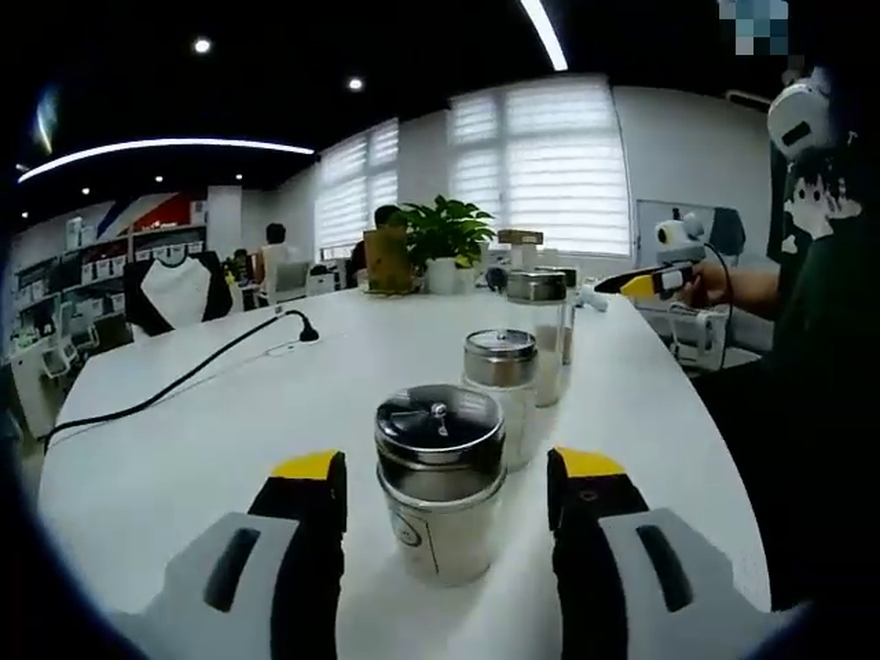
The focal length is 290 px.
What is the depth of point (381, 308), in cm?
78.1
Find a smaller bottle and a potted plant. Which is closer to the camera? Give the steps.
Smaller bottle: at (499, 356), depth ≈ 15.0 cm
Potted plant: at (447, 233), depth ≈ 94.6 cm
Depths: 15.0 < 94.6
Closer: smaller bottle
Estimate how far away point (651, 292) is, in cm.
28.5
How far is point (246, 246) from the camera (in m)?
3.99
